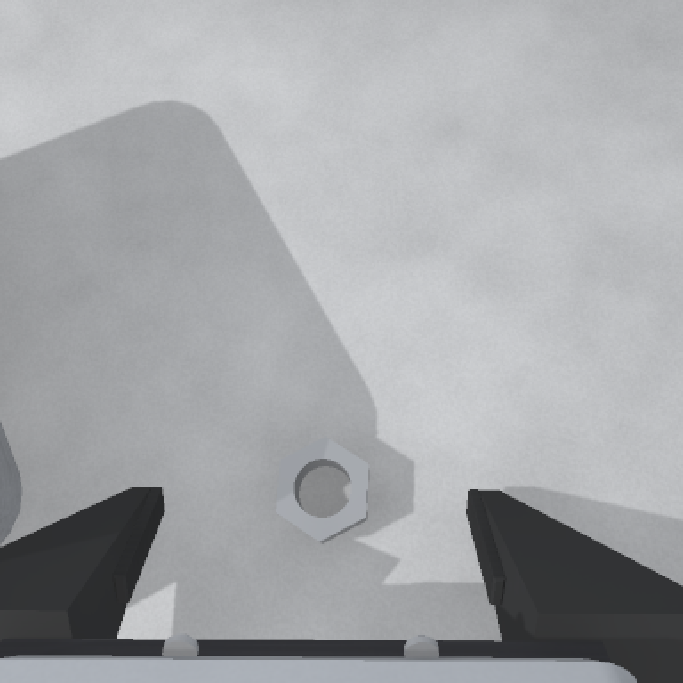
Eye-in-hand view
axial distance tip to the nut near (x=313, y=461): 5 mm
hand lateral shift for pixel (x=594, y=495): 62 mm right
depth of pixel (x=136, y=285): 171 mm
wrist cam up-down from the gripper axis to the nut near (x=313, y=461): 6 mm up
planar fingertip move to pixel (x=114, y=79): 60 mm left and 81 mm up
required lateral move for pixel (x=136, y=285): left
